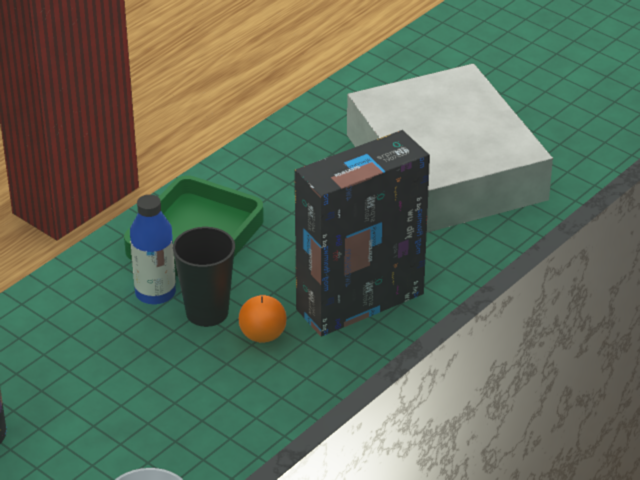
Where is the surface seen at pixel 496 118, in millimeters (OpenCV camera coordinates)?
(248, -171, 2694)

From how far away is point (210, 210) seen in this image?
2650mm

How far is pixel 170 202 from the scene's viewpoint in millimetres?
2654

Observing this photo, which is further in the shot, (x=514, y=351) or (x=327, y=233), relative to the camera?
(x=327, y=233)

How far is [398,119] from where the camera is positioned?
2693 mm

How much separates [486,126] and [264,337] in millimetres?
489

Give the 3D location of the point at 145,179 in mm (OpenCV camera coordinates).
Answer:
(-377, -131, 4140)

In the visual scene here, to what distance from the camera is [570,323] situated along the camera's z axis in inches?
73.78

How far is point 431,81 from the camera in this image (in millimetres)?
2764

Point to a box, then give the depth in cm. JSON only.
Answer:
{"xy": [361, 231], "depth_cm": 238.3}

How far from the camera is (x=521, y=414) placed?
1877 millimetres

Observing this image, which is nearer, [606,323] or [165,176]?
[606,323]

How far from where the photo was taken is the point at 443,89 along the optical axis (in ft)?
9.02

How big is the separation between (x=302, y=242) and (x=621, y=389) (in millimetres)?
514

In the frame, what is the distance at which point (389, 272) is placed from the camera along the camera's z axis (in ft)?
8.06

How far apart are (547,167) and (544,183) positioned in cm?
2.7

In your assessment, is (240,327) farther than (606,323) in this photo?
Yes

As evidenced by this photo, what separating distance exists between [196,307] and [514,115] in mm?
565
